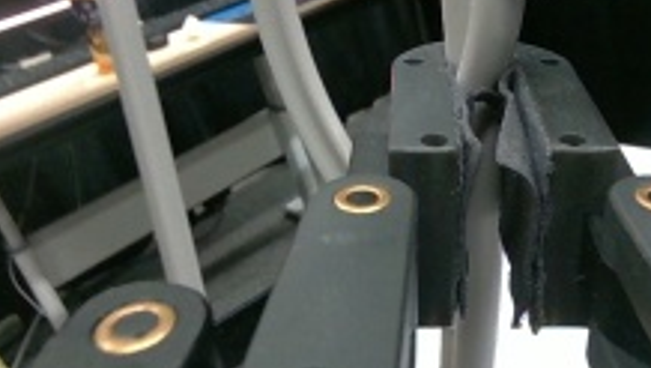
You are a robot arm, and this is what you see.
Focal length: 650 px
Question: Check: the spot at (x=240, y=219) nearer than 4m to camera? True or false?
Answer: true

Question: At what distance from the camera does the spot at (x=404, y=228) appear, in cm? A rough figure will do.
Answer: 7cm

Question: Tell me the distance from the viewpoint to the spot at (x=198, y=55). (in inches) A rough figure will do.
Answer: 49in

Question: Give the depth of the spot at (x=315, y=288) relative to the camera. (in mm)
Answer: 65mm

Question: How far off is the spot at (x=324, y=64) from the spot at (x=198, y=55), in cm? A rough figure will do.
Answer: 119cm

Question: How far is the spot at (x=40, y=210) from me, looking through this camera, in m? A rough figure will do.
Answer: 1.75m

